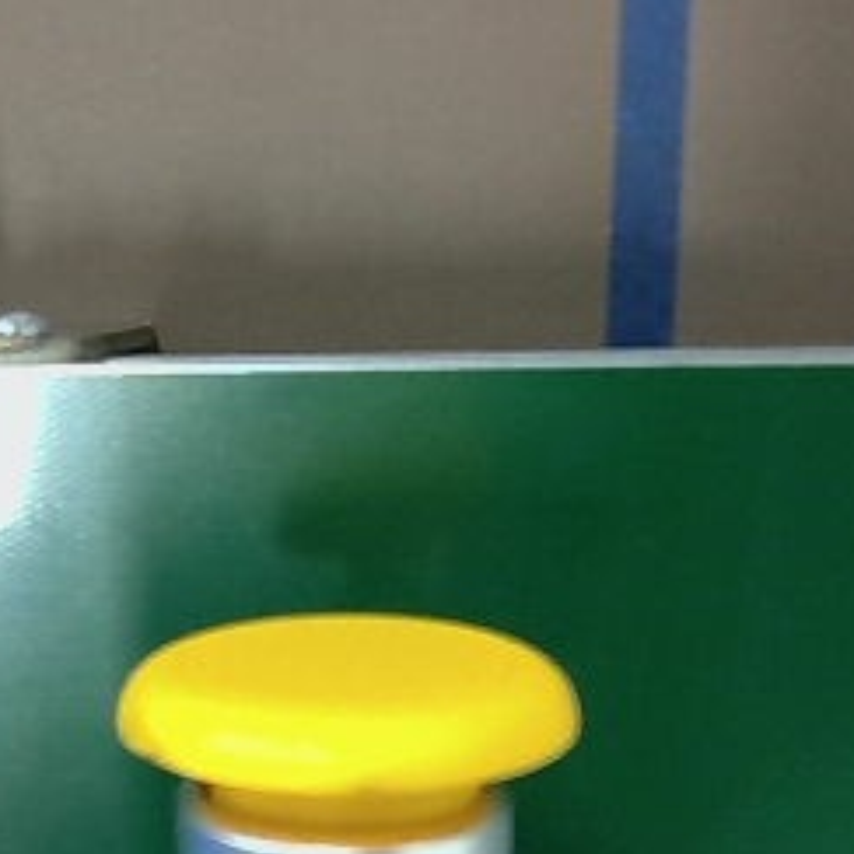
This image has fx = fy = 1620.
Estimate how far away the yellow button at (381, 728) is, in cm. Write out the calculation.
Real size ≈ 4.1 cm
Opposite edges: (120, 728), (575, 728)
Size in pixels = 575 - 120 = 455 px
Distance from the camera = focal length × real size / size in pixels = 1620 × 4.1 / 455 = 14.6 cm
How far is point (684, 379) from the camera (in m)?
0.178
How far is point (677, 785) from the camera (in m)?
0.187
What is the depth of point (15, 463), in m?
0.185
